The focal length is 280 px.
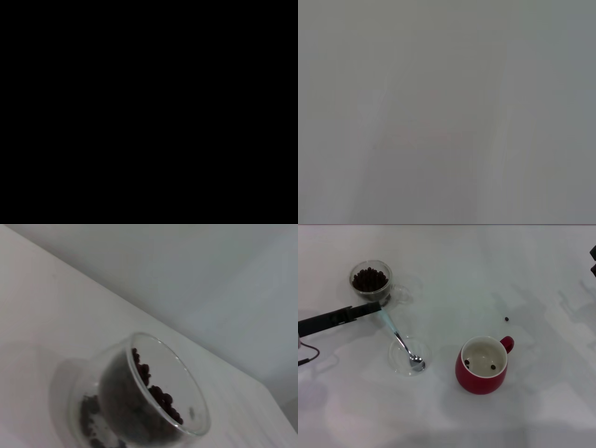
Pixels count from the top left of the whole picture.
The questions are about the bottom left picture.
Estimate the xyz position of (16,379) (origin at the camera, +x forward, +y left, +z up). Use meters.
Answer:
(0.206, 0.093, -0.030)

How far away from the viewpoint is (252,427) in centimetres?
54.0

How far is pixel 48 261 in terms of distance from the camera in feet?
1.137

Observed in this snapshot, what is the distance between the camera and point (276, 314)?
645 millimetres

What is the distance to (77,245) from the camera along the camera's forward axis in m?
0.371

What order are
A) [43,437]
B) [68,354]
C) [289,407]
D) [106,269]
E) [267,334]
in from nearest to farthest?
1. [43,437]
2. [68,354]
3. [106,269]
4. [267,334]
5. [289,407]

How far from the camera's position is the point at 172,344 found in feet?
1.632

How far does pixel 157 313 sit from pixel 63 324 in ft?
0.830

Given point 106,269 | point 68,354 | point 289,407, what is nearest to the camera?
point 68,354

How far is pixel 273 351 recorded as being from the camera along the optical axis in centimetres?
77.1

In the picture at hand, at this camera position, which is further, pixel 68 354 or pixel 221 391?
pixel 221 391

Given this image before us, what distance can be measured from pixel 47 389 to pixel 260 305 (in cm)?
51.4

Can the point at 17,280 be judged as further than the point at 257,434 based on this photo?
No

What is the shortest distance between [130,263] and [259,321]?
1.214 feet

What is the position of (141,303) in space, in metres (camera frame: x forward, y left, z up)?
(0.486, 0.007, 0.058)

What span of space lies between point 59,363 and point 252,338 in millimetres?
558

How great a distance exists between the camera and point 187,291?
0.504 metres

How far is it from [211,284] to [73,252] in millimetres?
251

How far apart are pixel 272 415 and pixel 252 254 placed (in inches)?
16.79

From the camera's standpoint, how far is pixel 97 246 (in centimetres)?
38.1

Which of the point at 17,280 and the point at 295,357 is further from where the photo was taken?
the point at 295,357

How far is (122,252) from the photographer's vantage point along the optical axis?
1.315ft

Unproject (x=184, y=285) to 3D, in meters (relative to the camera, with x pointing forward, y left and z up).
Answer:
(0.491, -0.067, 0.089)
